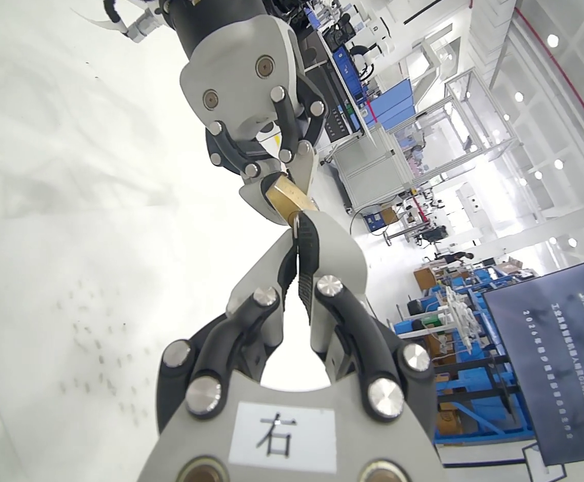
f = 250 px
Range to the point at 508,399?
approximately 1.90 m
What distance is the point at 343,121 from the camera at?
approximately 2.90 m
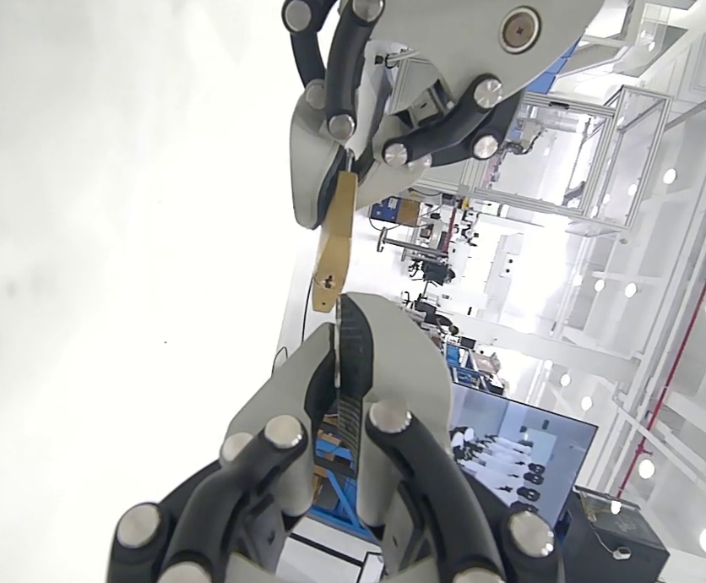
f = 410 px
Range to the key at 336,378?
approximately 0.11 m
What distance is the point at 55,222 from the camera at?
approximately 0.19 m
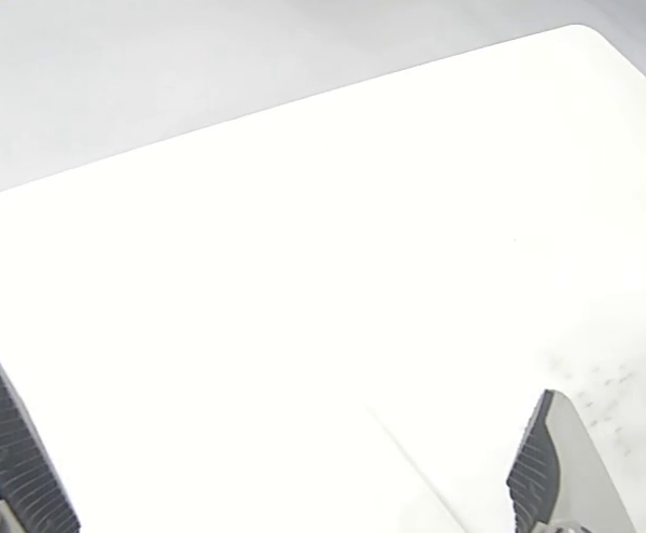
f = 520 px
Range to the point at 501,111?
approximately 0.60 m
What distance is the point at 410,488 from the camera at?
approximately 0.34 m
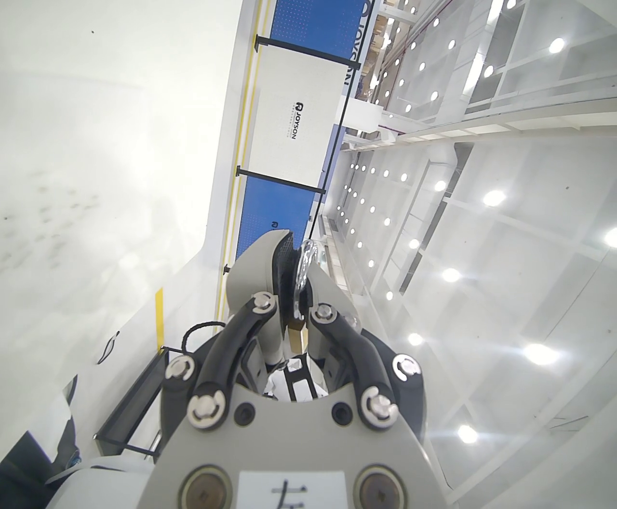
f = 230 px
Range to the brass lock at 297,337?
approximately 0.13 m
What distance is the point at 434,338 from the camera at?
approximately 4.83 m
